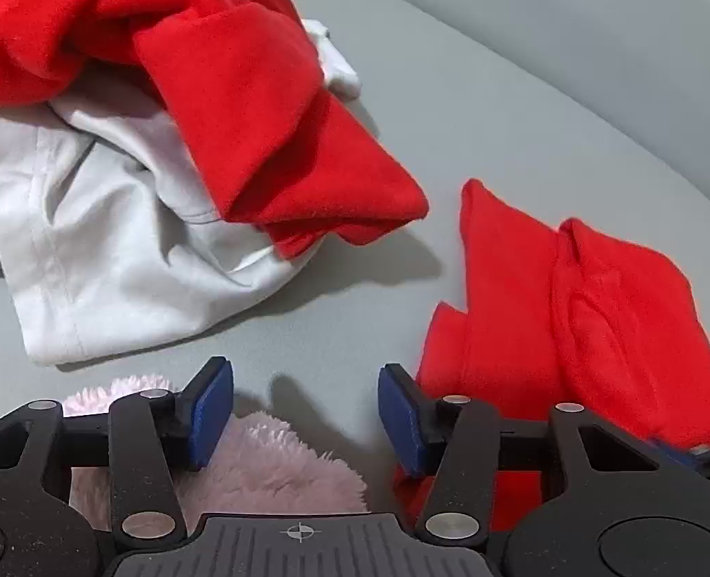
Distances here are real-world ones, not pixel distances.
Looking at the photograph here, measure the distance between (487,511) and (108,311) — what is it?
0.170 meters

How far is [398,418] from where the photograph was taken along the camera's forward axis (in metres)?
0.119

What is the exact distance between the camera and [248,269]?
0.202 meters

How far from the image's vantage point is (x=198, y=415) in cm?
10.3

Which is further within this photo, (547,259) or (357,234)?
(547,259)

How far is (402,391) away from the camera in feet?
0.398

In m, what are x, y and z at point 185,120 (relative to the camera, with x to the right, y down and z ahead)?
(-0.053, -0.053, 0.152)

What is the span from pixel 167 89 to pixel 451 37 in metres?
0.495

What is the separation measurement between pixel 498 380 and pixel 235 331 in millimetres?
125

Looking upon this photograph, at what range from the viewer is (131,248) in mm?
181

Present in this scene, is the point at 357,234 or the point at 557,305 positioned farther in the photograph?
the point at 557,305

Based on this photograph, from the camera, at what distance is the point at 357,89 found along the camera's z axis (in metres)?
0.399

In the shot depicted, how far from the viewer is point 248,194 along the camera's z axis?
0.537 ft

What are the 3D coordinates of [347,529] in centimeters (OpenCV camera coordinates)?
(-0.1, 3.2, 6.3)

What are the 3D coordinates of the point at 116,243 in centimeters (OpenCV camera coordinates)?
(-9.1, -1.7, 18.1)

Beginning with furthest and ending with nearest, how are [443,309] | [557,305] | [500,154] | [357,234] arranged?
[500,154] → [557,305] → [443,309] → [357,234]

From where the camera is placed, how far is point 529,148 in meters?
0.463

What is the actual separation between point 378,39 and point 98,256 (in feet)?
1.337

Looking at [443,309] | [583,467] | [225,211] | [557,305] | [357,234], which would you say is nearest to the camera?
[583,467]

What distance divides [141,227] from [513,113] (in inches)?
16.95

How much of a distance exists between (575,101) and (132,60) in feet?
1.905

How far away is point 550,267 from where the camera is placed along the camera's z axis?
1.111ft

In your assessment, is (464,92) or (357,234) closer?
(357,234)
